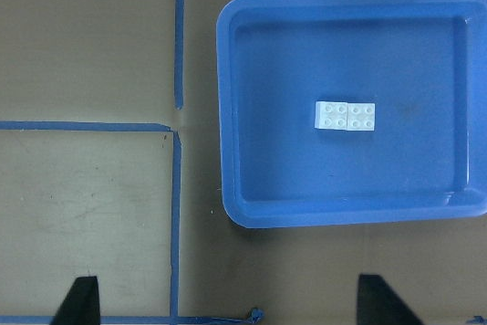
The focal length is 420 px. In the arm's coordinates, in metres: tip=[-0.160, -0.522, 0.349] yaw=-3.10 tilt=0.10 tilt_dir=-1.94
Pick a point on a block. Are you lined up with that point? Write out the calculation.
Block: at (329, 112)
Where the gripper would land: (198, 169)
Error right in the image ≈ 0.156 m
Error up in the image ≈ 0.067 m
Image right, in the arm's axes = (cos(yaw), sin(yaw)) = (cos(-3.10), sin(-3.10)) = (-0.999, -0.042)
Image up, in the arm's axes = (-sin(yaw), cos(yaw)) = (0.042, -0.999)
Move = error right × image right + error up × image up = 0.156 × (-0.999, -0.042) + 0.067 × (0.042, -0.999) = (-0.153, -0.073) m
Goal = tip + move = (-0.160, -0.522) + (-0.153, -0.073) = (-0.313, -0.595) m
Length of the move = √((-0.153)² + (-0.073)²) = 0.170 m
Lined up (within 0.02 m)? 0.170 ≥ 0.02, so no
